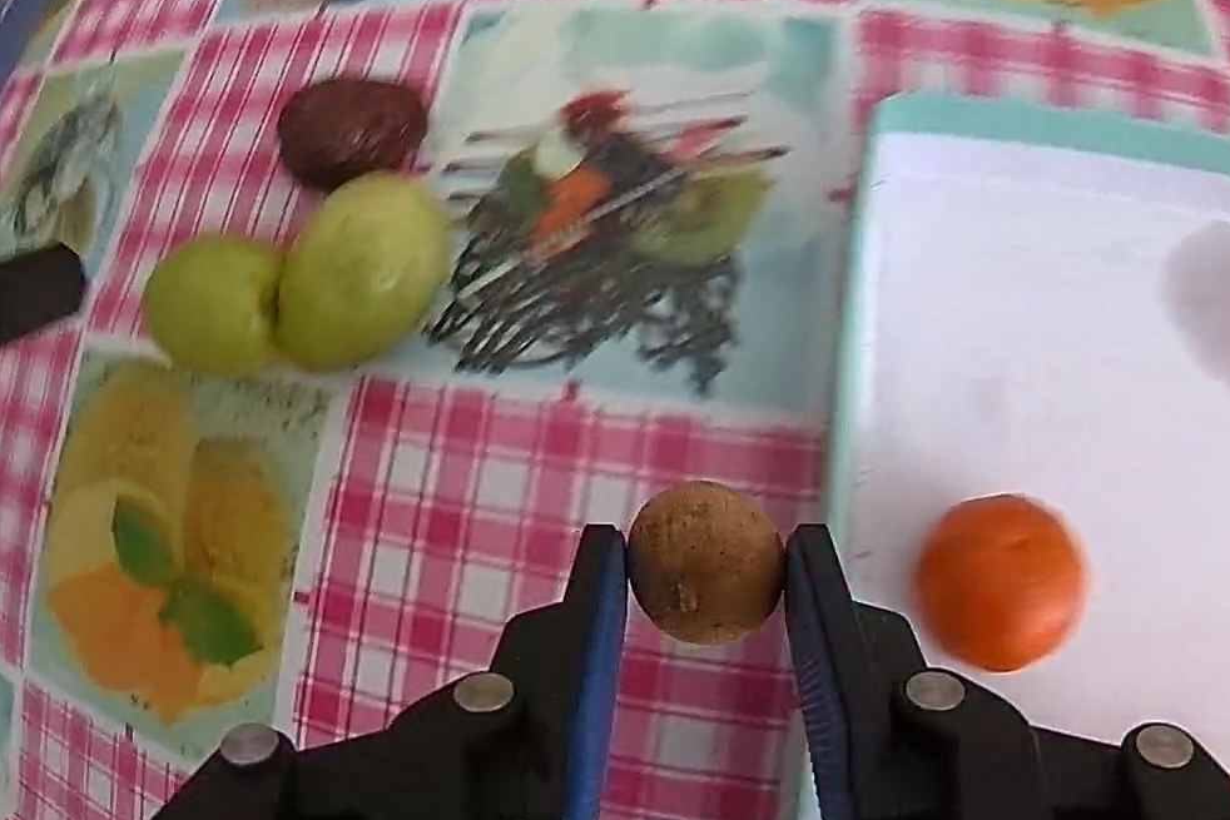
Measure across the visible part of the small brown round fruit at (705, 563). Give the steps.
Real span ≈ 2.6 cm
Edges: (705, 481), (705, 644)
Apparent span = 644 - 481 = 163 px
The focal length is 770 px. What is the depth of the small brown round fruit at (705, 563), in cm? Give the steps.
Depth = focal length · real span / apparent span = 770 · 2.6 / 163 = 12.3 cm
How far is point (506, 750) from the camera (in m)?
0.069
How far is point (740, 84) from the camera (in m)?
0.208
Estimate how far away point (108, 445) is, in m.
0.194
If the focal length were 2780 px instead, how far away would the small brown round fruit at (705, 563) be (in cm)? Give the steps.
Depth = focal length · real span / apparent span = 2780 · 2.6 / 163 = 44.3 cm
